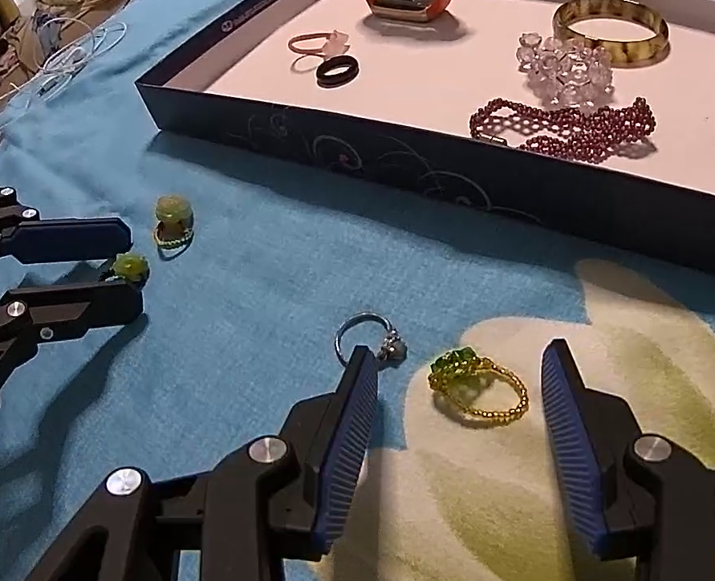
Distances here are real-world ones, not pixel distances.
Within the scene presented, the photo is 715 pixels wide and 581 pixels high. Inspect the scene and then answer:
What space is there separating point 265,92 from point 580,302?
0.644ft

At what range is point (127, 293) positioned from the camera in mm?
169

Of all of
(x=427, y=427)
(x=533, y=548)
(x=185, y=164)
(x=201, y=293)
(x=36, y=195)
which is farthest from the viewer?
(x=36, y=195)

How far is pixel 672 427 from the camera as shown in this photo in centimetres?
10.4

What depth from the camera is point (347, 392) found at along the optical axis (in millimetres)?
106

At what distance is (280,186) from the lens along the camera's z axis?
0.648 ft

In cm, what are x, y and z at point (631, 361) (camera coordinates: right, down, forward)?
(7.3, 2.1, 11.7)

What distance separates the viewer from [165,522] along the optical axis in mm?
76

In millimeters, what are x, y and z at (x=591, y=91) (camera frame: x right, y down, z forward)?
(93, -81, 172)

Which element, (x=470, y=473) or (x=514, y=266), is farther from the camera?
(x=514, y=266)

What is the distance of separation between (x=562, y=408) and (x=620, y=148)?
0.375ft

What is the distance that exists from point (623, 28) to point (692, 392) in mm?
201

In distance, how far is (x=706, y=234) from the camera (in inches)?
4.41

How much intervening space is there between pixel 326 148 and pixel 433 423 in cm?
10.8

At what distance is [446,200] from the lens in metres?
0.17

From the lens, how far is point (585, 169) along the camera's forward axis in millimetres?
121

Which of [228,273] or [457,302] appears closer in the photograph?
[457,302]
